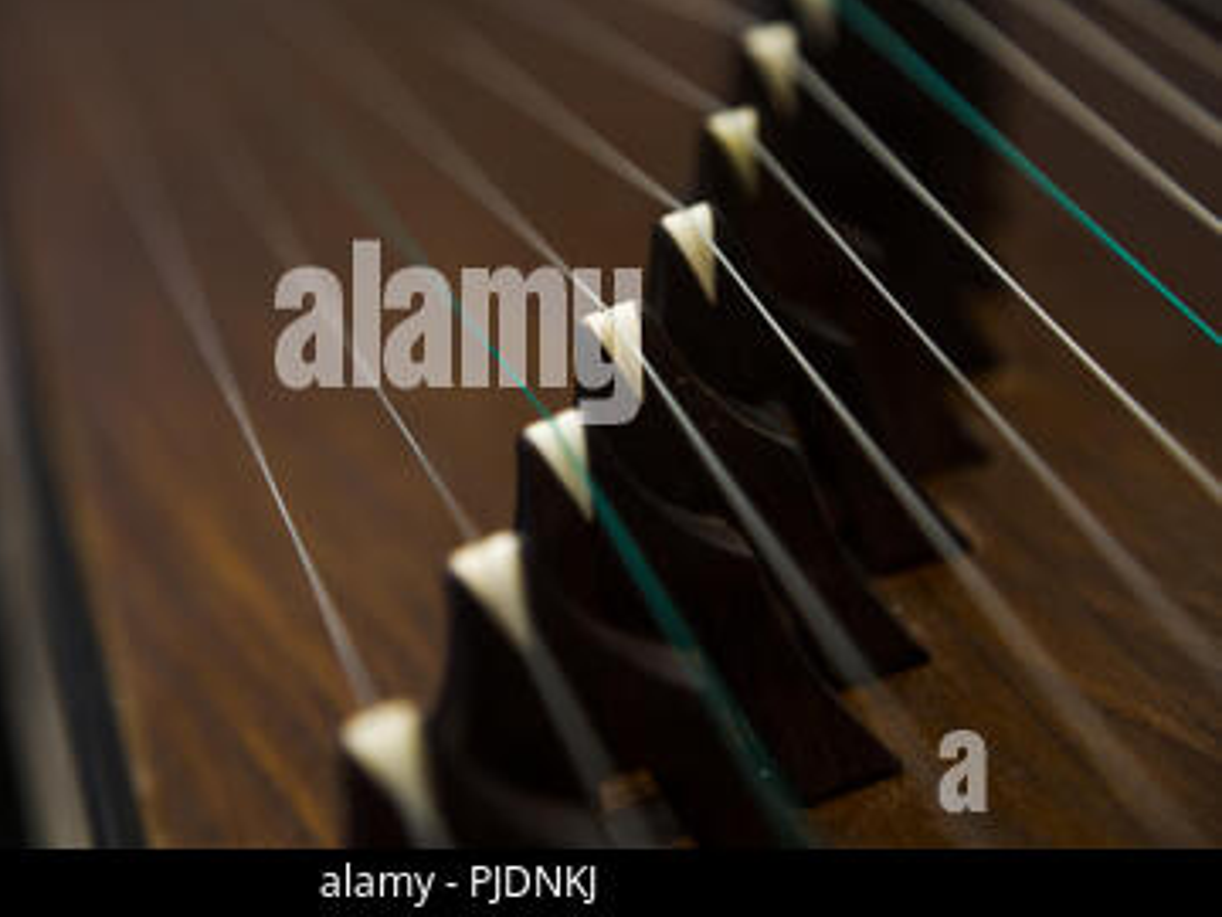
distance from camera to the string at (x=999, y=616): 15 inches
distance camera to pixel (x=1172, y=266): 18 inches
real distance pixel (x=527, y=606) to the string at (x=999, y=616): 4 inches
straight-line distance pixel (x=1135, y=127) to pixel (x=89, y=348): 9 inches
